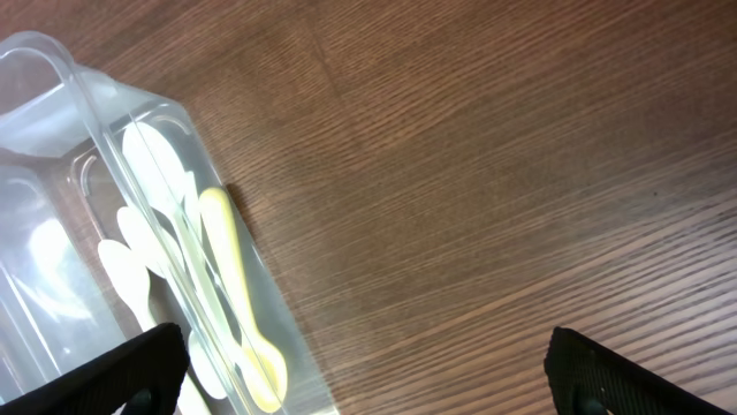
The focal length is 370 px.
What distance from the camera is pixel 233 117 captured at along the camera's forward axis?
25.6 cm

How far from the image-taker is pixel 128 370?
0.073m

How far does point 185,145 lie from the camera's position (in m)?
0.254

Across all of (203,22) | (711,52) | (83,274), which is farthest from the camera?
(83,274)

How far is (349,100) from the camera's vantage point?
0.243m

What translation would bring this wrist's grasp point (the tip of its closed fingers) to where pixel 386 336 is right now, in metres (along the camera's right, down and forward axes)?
(0.015, 0.054, 0.161)

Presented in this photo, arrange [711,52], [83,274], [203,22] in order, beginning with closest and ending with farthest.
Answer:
[711,52] → [203,22] → [83,274]

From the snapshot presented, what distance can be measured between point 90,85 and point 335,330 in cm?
20.0

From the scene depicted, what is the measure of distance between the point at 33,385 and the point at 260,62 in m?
0.321

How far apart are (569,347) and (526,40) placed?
0.651 feet

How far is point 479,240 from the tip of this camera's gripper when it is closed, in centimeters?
16.4

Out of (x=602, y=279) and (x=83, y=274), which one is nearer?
(x=602, y=279)

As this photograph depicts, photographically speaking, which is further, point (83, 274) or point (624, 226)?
point (83, 274)

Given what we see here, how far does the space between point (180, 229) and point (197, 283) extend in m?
0.038

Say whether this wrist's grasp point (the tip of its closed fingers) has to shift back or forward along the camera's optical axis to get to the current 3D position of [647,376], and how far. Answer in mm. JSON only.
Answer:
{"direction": "back", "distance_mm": 28}

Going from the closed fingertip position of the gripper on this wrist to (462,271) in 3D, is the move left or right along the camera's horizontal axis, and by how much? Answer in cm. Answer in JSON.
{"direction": "right", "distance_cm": 6.4}

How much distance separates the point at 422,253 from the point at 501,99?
0.108m

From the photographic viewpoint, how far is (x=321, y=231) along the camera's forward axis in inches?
10.05

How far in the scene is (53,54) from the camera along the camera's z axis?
0.539ft

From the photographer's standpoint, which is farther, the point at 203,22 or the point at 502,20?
the point at 203,22

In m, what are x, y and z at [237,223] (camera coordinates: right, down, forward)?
(-0.090, 0.012, 0.263)

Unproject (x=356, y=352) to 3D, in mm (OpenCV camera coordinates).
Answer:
(-6, 102, 261)

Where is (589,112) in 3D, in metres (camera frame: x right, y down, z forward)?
(0.135, -0.056, 0.223)

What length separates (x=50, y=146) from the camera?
0.250 metres

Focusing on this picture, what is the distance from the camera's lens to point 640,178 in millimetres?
222

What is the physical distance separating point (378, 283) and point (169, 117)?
7.15 inches

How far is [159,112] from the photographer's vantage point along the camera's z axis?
251 millimetres
